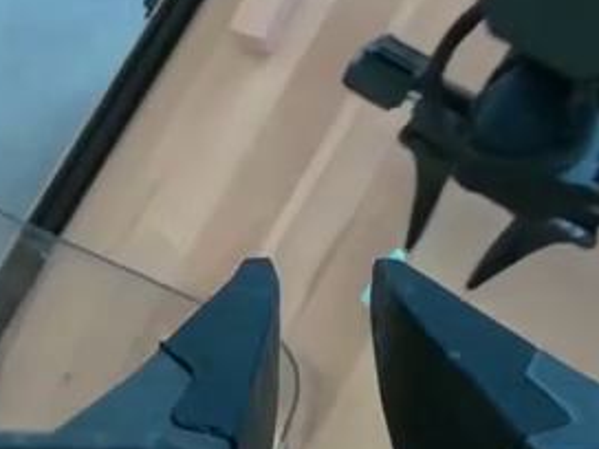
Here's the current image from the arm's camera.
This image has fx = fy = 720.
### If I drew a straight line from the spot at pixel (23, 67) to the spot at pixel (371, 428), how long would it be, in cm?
126.1 centimetres.

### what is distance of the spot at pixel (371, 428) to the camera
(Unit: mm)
450 millimetres.

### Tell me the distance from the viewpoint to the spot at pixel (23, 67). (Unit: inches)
56.9 inches.

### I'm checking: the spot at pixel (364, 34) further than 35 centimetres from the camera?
Yes.

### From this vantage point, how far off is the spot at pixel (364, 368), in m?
0.459 metres.

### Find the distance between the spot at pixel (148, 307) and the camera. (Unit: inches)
19.8 inches.

